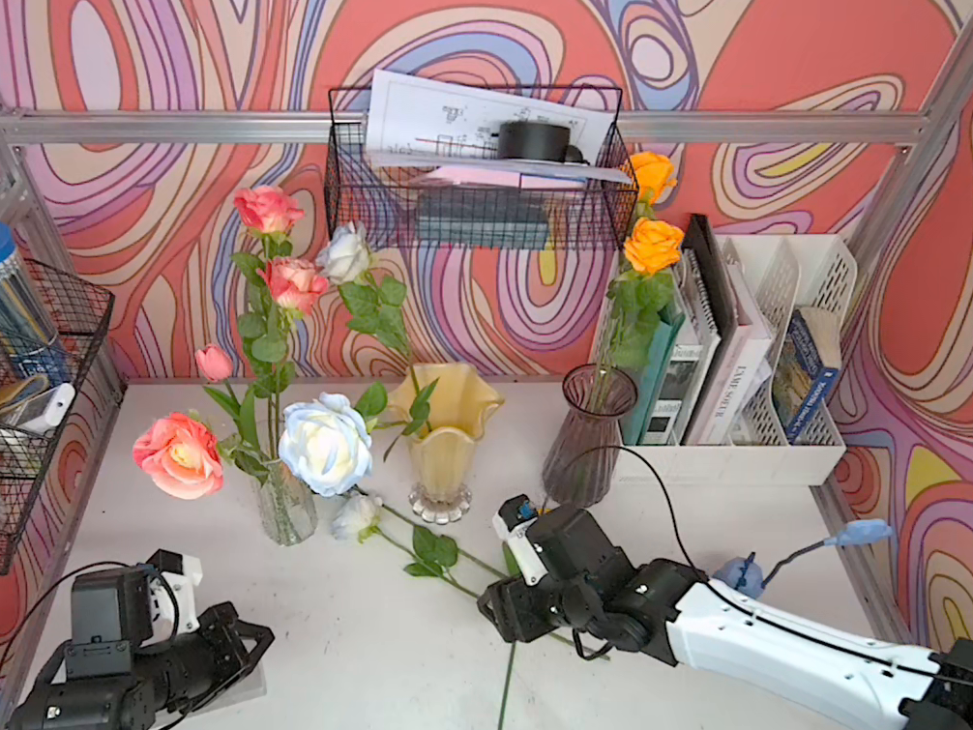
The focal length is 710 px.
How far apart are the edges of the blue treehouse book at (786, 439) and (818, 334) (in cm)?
16.1
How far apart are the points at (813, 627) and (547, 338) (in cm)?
76.7
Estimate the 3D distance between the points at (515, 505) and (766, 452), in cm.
51.5
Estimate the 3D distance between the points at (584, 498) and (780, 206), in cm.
51.1
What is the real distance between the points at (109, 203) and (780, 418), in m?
1.032
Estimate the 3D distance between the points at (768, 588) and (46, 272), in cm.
95.7
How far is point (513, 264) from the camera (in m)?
1.102
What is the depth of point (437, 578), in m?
0.983
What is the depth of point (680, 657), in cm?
58.7
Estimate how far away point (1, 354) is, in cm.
79.0
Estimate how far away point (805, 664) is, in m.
0.507
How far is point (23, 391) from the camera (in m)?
0.774
